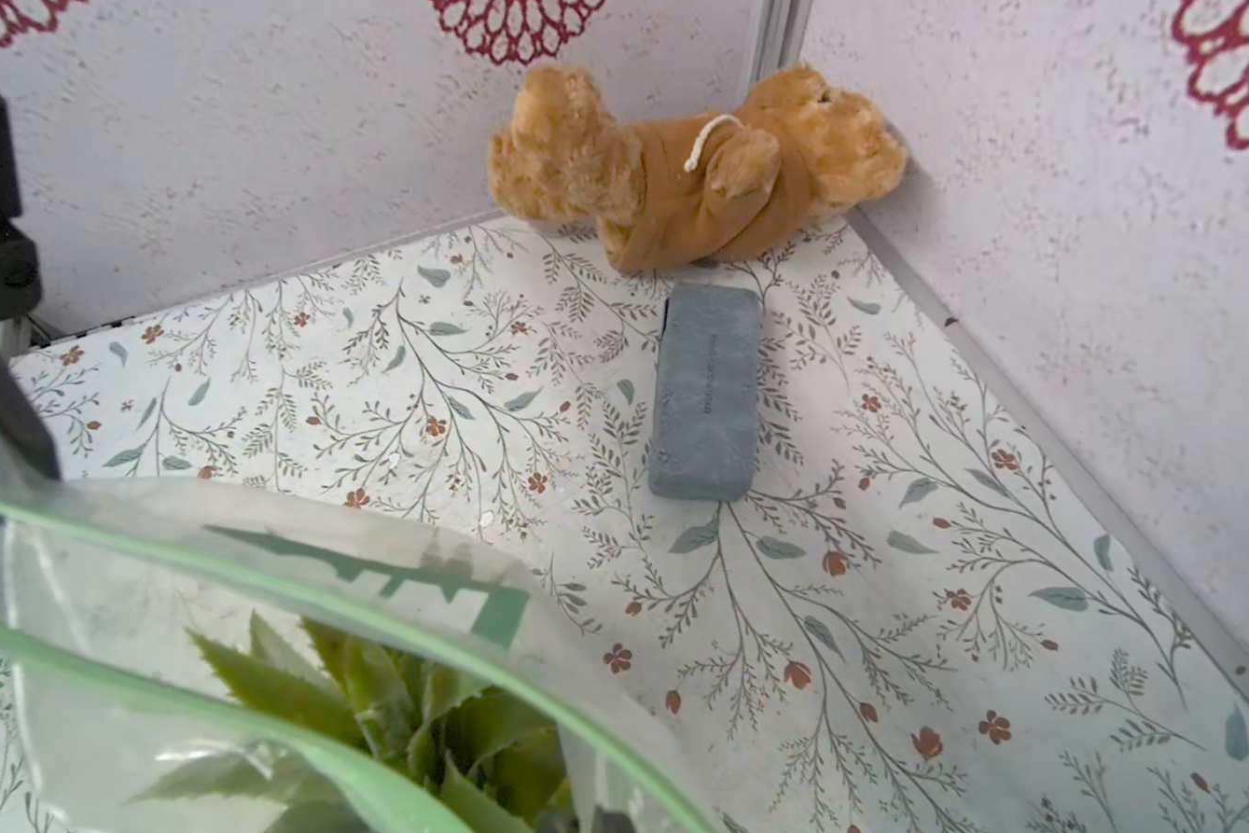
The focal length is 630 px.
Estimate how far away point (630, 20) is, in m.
0.560
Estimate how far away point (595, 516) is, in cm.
42.6
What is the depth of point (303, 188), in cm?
56.9
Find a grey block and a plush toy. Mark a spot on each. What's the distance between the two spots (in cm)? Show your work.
Grey block: at (707, 377), depth ~ 43.5 cm
Plush toy: at (707, 187), depth ~ 44.8 cm
Offset across the image ~ 12.9 cm
Depth offset = 44.8 - 43.5 = 1.3 cm
Total distance = sqrt(offset across the image**2 + depth offset**2) = sqrt(12.9**2 + 1.3**2) = 13.0 cm
